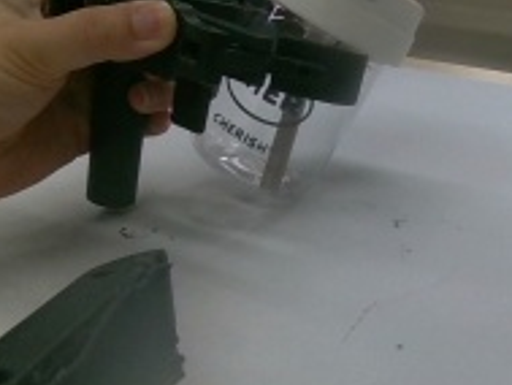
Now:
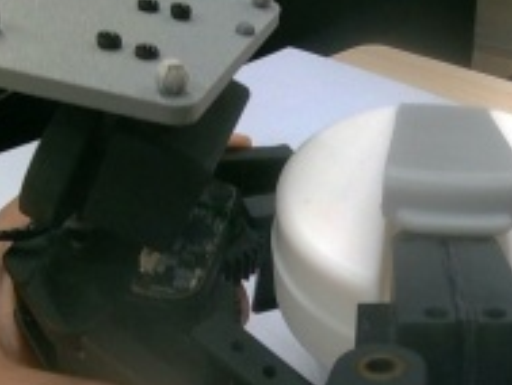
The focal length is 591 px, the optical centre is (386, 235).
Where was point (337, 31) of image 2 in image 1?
hidden
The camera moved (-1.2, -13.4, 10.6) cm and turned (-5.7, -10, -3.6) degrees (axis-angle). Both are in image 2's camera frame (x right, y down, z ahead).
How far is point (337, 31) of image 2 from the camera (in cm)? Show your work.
Match in image 1: hidden, so can't triangulate
Estimated depth ≈ 111.9 cm
